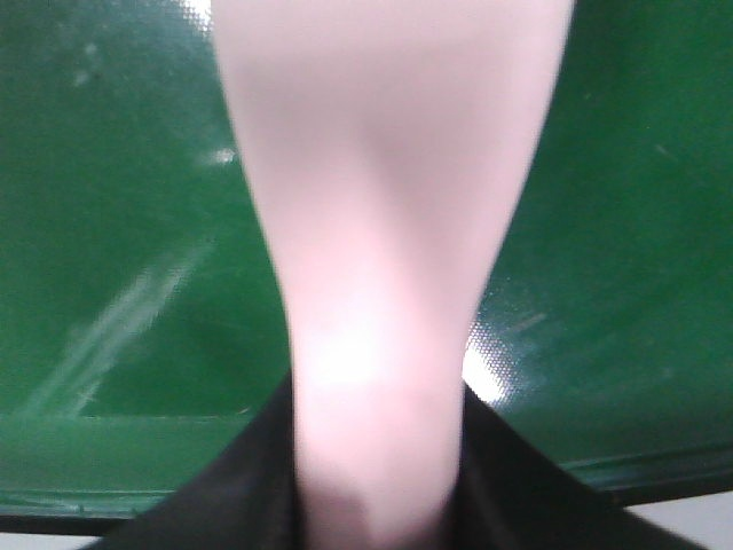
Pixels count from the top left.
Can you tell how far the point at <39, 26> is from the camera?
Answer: About 125 millimeters.
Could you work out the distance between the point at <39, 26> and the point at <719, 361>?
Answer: About 193 millimeters.
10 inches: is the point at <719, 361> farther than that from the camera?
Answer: No.
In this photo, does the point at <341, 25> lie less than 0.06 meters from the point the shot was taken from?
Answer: No.
